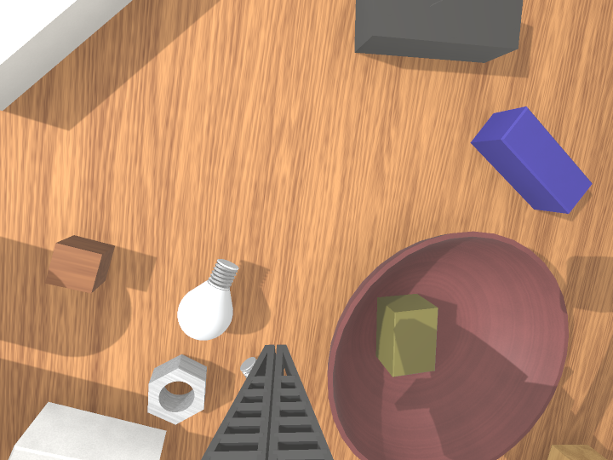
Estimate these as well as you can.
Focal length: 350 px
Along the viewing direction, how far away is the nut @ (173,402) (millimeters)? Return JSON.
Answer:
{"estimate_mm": 220}
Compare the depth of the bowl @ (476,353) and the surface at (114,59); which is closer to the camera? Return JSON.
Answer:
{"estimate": "surface at (114,59)"}
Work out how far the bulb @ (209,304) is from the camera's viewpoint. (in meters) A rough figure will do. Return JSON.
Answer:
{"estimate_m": 0.19}
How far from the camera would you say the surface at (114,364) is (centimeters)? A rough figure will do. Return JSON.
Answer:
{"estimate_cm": 22}
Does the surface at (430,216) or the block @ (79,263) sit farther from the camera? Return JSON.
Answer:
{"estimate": "surface at (430,216)"}
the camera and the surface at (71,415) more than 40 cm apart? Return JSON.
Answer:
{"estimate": false}
